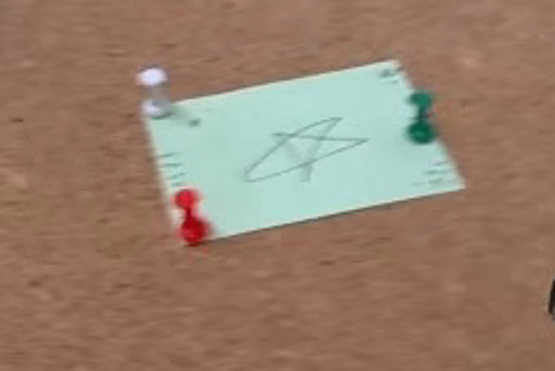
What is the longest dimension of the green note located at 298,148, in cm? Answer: 7.6 centimetres
